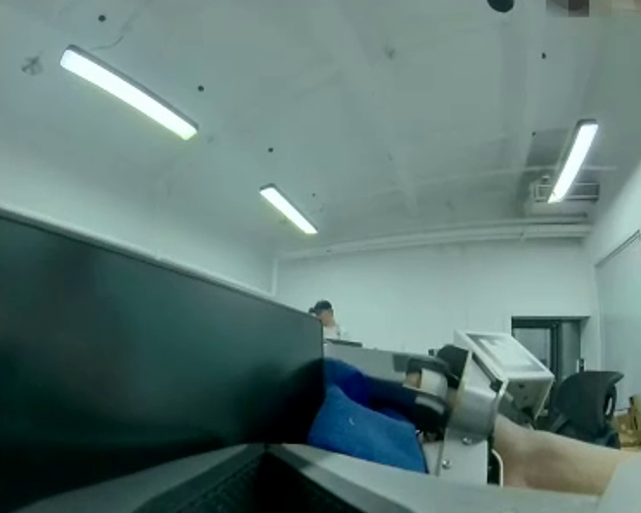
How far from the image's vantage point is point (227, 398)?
3.78 inches

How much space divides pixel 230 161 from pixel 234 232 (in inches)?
48.11

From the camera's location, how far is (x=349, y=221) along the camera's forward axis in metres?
4.239

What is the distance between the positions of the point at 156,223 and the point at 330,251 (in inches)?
100.24

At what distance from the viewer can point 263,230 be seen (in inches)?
167.78

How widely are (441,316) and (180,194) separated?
3.804 meters

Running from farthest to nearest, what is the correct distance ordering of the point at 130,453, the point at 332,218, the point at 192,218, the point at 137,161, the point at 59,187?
the point at 332,218, the point at 192,218, the point at 137,161, the point at 59,187, the point at 130,453

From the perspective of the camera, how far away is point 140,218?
263.1cm

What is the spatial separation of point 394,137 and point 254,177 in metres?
1.698

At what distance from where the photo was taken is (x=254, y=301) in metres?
0.128

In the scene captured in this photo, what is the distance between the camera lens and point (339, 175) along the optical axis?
3.364 metres

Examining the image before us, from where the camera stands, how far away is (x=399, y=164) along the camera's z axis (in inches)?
125.10

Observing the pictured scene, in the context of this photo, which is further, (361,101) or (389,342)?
(389,342)

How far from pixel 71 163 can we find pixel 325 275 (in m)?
3.625

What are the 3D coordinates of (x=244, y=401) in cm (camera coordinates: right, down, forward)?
(-3.3, 6.7, 10.4)

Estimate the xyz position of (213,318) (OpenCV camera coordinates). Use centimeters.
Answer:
(-4.5, 2.6, 10.2)

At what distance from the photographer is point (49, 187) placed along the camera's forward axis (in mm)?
1734

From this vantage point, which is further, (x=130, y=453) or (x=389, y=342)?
(x=389, y=342)

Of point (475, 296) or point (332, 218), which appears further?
point (332, 218)

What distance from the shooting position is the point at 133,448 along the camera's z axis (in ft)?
0.195

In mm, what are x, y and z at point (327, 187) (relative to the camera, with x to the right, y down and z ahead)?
(103, -916, 3545)

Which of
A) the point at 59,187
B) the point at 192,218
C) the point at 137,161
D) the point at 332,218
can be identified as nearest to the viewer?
the point at 59,187

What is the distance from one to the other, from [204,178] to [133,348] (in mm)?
3532
